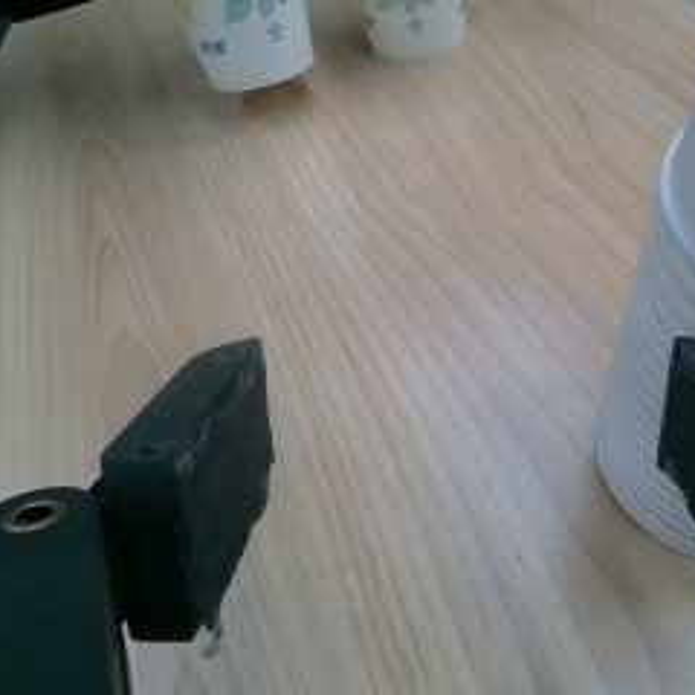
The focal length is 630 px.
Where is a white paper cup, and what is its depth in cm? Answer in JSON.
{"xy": [247, 36], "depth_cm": 28.5}
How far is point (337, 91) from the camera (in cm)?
32.9
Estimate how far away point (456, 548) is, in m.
0.178
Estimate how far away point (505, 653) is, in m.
0.160
